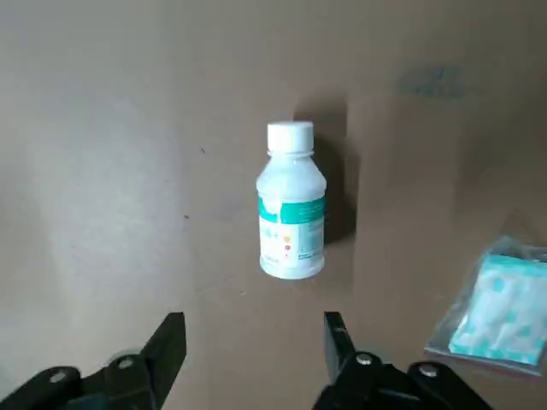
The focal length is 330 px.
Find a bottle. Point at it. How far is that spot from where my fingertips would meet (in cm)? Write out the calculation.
Where the fingertips would meet: pixel (256, 322), depth ≈ 15.6 cm
Bottle: pixel (291, 184), depth ≈ 20.2 cm
Ahead = object depth − fingertip depth = 20.2 − 15.6 = 4.6 cm
Right of the fingertips ≈ 1.9 cm
Down from the fingertips ≈ -6.8 cm
Distance = √(ahead² + right² + down²) = √(4.6² + 1.9² + (-6.8)²) = 8.4 cm
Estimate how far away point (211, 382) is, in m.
0.321
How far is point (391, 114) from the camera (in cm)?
21.9
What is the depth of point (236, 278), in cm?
27.8
